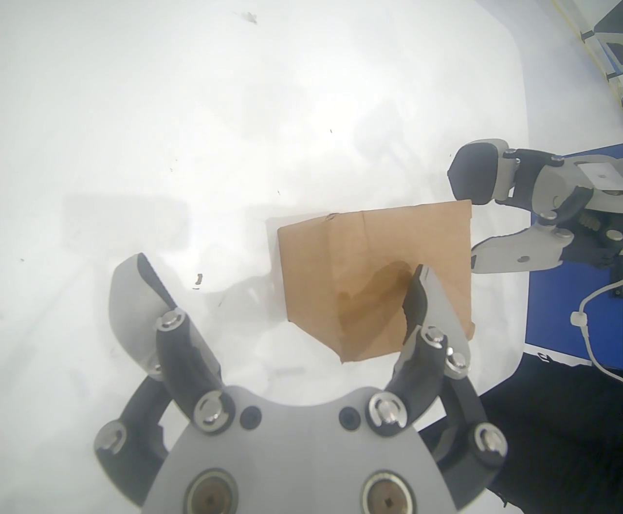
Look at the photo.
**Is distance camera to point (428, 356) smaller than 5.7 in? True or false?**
true

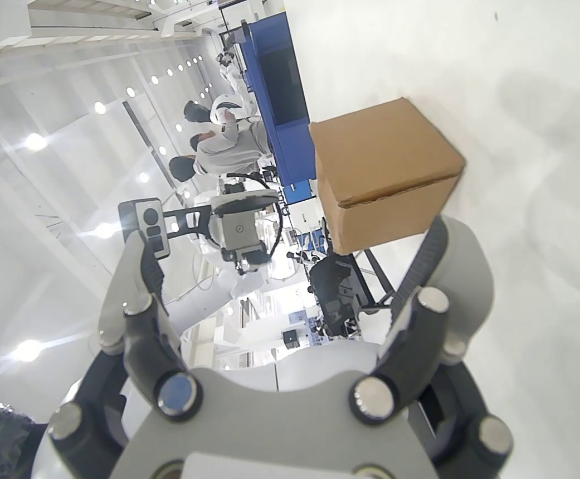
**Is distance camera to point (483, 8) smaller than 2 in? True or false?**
false

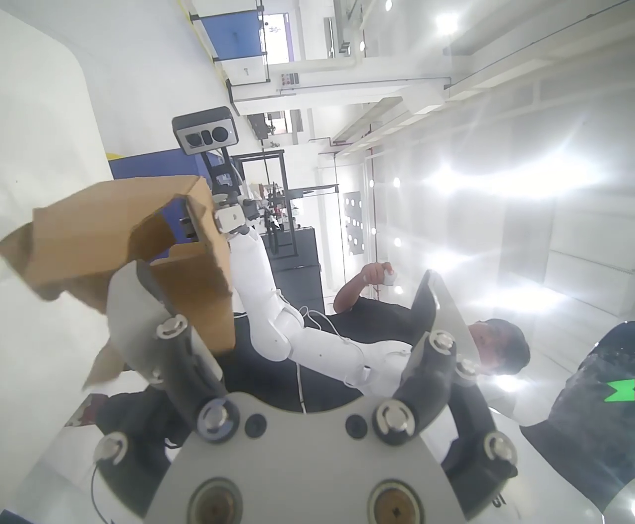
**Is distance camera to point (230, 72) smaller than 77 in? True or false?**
false

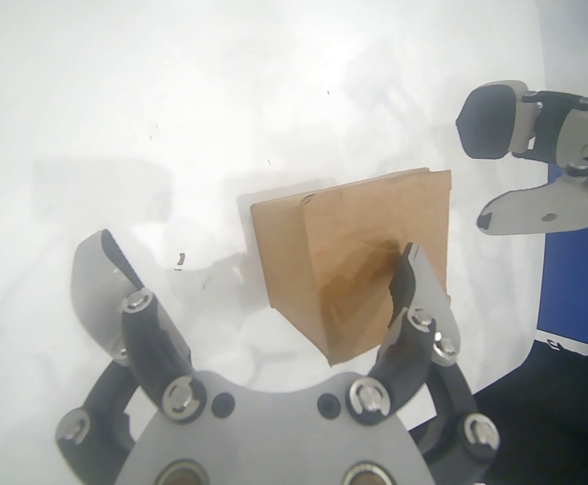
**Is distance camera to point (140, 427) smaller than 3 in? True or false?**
false

